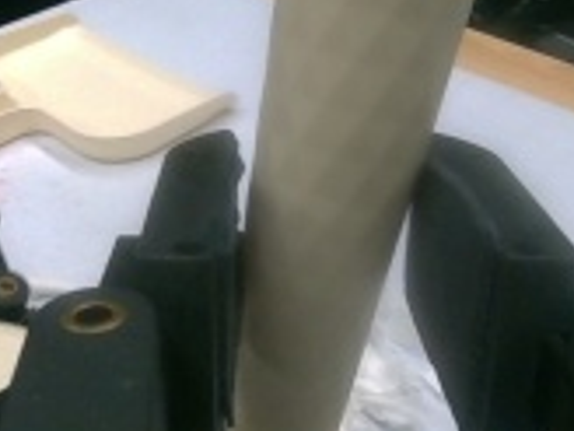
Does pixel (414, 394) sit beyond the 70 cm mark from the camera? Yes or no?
no
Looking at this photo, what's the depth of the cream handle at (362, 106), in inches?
3.2 in
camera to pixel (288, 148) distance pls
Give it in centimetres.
8.5 cm
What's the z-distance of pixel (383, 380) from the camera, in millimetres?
320 mm
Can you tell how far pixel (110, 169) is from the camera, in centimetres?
42.9 cm
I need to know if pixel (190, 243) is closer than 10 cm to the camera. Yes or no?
yes
